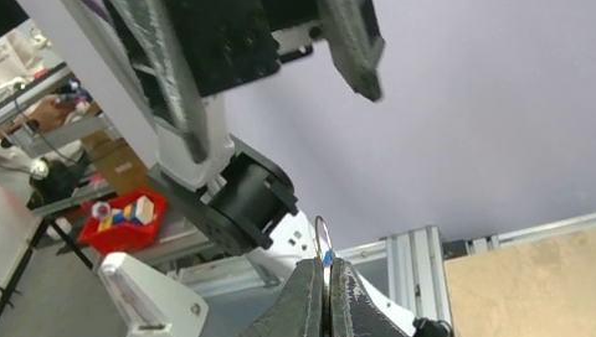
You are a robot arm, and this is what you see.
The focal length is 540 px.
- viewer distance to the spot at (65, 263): 2803 millimeters
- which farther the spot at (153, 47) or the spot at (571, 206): the spot at (571, 206)
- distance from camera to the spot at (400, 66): 722 millimeters
